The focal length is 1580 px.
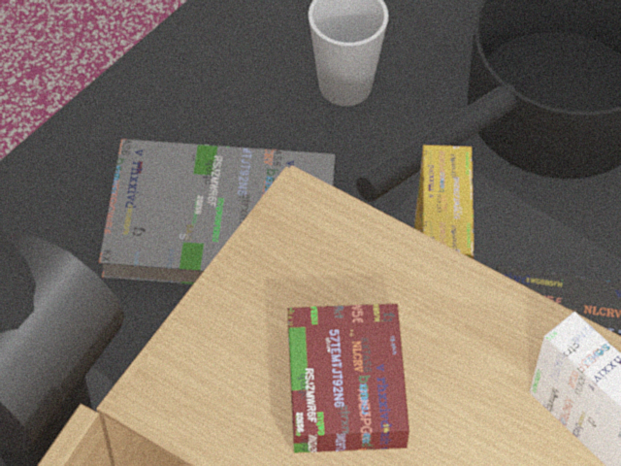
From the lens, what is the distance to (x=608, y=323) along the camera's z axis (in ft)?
4.078

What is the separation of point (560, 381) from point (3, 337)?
358mm

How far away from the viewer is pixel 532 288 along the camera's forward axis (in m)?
1.260

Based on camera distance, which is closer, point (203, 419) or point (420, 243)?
point (203, 419)

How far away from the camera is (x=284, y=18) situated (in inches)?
57.56

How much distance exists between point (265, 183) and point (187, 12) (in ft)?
0.735

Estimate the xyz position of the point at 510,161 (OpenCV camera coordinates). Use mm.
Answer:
(174, -62, 1371)

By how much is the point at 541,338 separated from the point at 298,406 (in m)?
0.174

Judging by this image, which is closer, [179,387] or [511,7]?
[179,387]

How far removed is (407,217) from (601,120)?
18.1cm

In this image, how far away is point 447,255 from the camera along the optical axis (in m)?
1.074

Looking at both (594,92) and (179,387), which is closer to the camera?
(179,387)

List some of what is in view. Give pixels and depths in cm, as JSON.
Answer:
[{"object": "box", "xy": [346, 379], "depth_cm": 99.2}]

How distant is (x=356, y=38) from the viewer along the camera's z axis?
4.594ft

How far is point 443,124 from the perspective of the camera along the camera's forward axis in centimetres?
126.4

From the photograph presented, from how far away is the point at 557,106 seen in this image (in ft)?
4.606

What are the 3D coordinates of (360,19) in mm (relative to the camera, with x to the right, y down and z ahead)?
(44, -186, 1382)

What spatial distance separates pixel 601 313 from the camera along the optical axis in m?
1.248
